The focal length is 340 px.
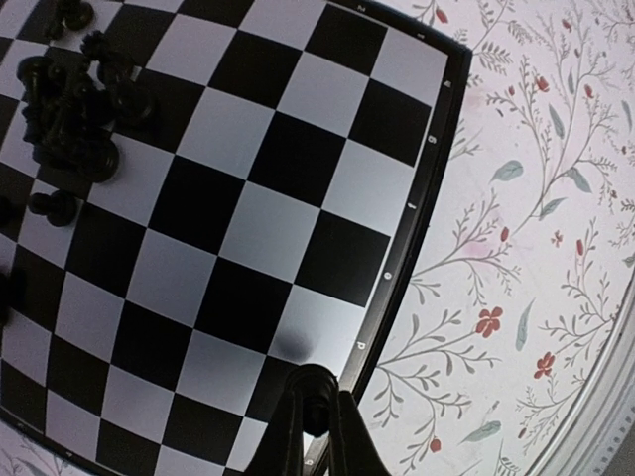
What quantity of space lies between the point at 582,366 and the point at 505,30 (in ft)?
0.776

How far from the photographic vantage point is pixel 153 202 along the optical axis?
125 mm

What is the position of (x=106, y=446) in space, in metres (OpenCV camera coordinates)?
(-0.101, 0.104, 0.121)

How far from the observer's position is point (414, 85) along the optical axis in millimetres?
140

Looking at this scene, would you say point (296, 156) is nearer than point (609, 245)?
Yes

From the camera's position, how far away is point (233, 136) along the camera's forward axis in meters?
0.130

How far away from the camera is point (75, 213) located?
0.120 m

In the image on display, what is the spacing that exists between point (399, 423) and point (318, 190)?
0.128 m

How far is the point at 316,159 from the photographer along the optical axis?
0.134 m

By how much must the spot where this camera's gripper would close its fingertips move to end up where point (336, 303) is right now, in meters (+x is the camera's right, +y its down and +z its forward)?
(0.009, -0.023, 0.041)

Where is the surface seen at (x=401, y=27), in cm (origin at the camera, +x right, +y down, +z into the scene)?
(4.2, -10.0, 14.0)

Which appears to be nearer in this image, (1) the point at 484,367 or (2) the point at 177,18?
(2) the point at 177,18

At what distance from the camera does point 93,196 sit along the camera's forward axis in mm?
121

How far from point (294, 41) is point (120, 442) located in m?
0.203

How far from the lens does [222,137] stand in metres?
0.129

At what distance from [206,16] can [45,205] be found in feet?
0.352

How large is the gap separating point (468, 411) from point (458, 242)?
0.324ft

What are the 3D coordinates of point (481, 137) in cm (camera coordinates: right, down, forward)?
(9.0, -5.2, 16.3)

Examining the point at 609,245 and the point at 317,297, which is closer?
the point at 317,297

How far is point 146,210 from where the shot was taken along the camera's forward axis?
125mm

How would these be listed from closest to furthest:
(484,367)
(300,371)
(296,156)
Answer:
1. (300,371)
2. (296,156)
3. (484,367)

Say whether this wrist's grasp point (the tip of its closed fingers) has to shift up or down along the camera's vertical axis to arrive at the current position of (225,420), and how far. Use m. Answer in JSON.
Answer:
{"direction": "down", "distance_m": 0.030}

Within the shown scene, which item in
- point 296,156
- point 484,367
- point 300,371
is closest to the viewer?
point 300,371

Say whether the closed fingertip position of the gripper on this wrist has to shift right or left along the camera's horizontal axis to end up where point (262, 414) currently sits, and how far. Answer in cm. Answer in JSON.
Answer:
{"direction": "left", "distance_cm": 2.3}

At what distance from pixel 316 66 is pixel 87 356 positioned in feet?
0.533

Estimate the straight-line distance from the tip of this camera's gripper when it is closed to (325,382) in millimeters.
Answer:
10

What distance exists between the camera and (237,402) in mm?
129
